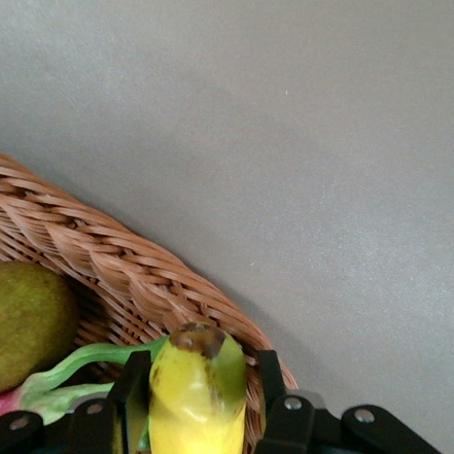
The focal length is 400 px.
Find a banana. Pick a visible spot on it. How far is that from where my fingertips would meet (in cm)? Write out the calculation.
Where the fingertips would meet: pixel (204, 371), depth ≈ 16.4 cm
Banana: pixel (198, 378), depth ≈ 13.4 cm
Forward = object depth − fingertip depth = 13.4 − 16.4 = -3.0 cm
Right of the fingertips ≈ 0.0 cm
Down from the fingertips ≈ -0.8 cm
Total distance = √(forward² + right² + down²) = √((-3.0)² + 0.0² + (-0.8)²) = 3.1 cm
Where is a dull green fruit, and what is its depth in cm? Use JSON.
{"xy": [0, 322], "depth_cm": 17.1}
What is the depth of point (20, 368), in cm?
17.1
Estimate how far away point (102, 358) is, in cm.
17.8
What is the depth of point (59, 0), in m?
0.215
